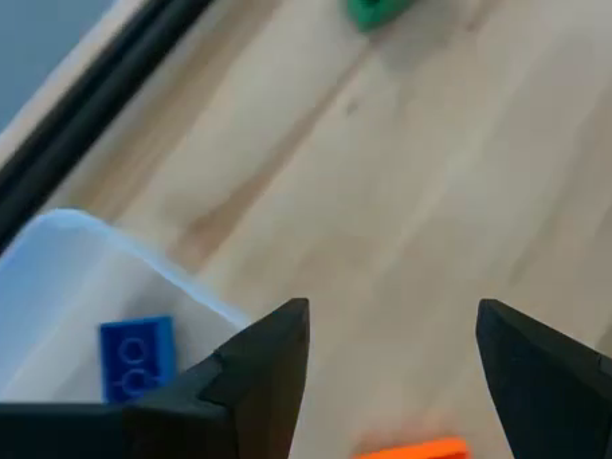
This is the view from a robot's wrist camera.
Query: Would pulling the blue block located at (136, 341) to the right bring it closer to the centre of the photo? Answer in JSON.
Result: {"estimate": "yes"}
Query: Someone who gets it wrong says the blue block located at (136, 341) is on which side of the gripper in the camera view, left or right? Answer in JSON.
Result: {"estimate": "right"}
